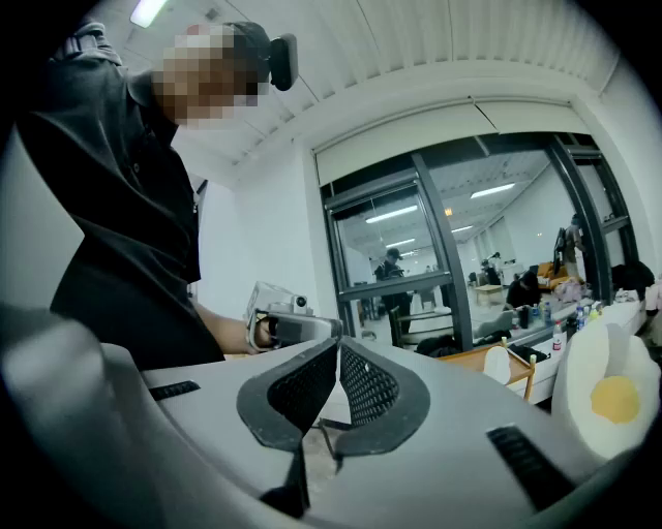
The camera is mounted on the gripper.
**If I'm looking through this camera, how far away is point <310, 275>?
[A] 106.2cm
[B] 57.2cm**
A

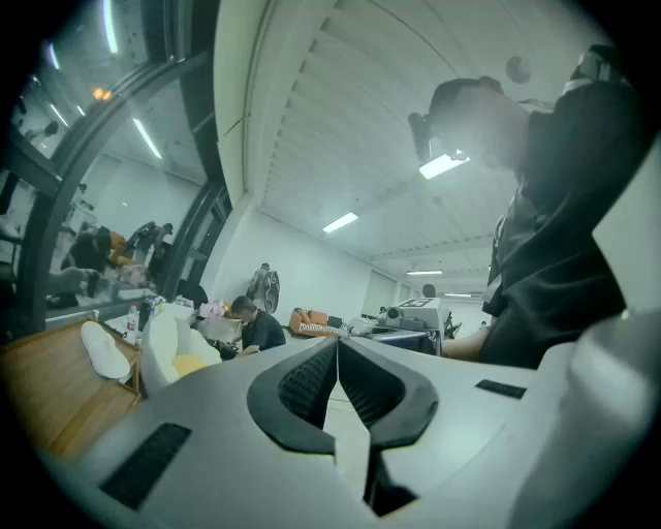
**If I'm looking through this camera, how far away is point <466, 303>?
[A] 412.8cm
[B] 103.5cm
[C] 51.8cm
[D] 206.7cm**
A

